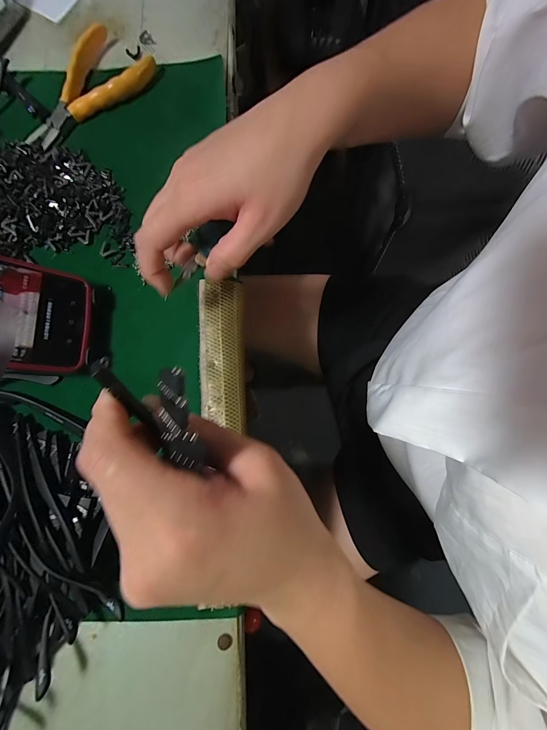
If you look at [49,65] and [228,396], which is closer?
[228,396]

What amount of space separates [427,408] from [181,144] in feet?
1.09

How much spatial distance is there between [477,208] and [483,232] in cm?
7.3

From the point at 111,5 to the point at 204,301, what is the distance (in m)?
0.37

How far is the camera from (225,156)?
0.18 m

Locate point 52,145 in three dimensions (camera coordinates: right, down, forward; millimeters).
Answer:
(-212, -211, 299)

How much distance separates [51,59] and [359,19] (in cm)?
90.7

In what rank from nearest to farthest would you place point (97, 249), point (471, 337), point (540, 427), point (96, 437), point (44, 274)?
point (96, 437) → point (540, 427) → point (471, 337) → point (44, 274) → point (97, 249)

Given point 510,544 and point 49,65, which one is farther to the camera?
point 49,65

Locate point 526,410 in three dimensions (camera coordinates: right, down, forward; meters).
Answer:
(0.129, 0.023, 0.158)

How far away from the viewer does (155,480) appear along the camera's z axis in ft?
0.35

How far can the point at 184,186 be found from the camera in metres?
0.18

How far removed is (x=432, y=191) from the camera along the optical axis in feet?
2.48

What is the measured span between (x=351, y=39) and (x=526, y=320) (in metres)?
1.14

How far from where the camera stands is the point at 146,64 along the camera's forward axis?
0.31 metres

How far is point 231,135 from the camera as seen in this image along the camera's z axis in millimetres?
181

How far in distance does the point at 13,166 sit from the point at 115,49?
172 millimetres

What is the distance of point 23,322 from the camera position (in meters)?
0.23

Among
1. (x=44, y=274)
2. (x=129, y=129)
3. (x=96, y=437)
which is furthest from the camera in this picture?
(x=129, y=129)

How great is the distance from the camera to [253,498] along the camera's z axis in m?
0.12

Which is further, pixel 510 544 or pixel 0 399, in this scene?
pixel 0 399

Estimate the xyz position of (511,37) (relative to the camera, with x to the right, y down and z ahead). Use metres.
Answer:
(0.147, -0.201, 0.191)

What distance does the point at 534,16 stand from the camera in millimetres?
179
